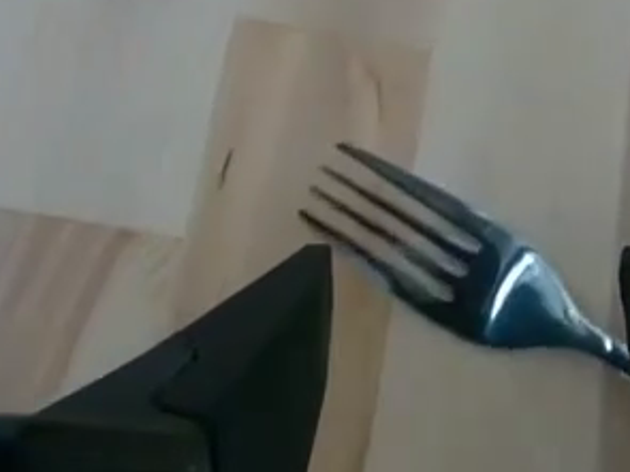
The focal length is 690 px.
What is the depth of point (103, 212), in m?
0.138
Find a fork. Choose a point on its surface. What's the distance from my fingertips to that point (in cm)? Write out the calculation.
Where the fingertips would meet: at (480, 274), depth ≈ 11.0 cm
Fork: at (498, 297), depth ≈ 13.8 cm
Forward = object depth − fingertip depth = 13.8 − 11.0 = 2.8 cm
Right of the fingertips ≈ 0.6 cm
Down from the fingertips ≈ 1.0 cm
Total distance = √(forward² + right² + down²) = √(2.8² + 0.6² + 1.0²) = 3.0 cm
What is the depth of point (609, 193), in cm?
14.4
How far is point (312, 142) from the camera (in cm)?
14.3
